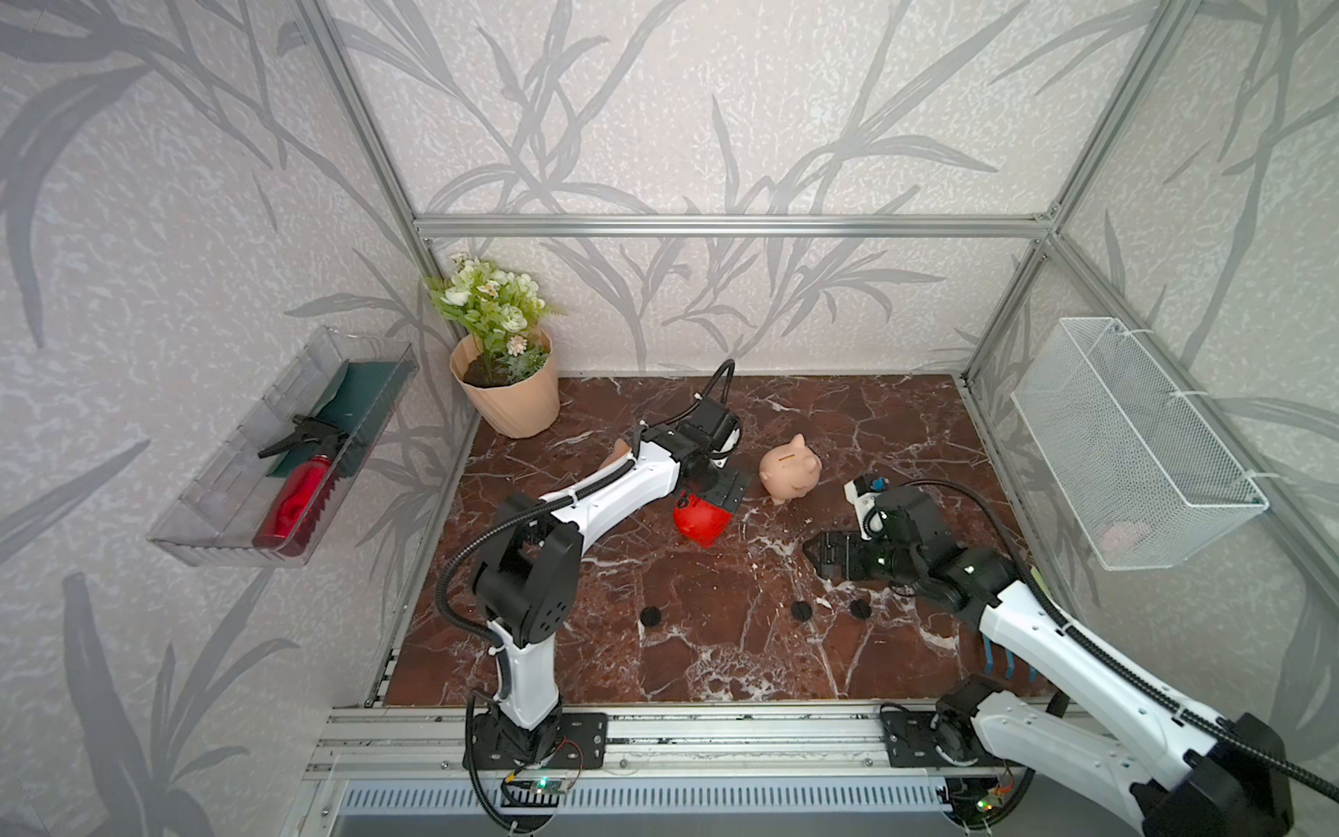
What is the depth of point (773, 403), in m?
1.178
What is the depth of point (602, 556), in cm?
93.9
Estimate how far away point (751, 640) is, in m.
0.847
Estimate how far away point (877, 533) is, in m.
0.726
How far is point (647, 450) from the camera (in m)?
0.632
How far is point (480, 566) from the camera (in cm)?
51.0
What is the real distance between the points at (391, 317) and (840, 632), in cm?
96.4
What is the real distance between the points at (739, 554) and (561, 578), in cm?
50.8
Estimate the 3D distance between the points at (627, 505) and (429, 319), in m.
0.744
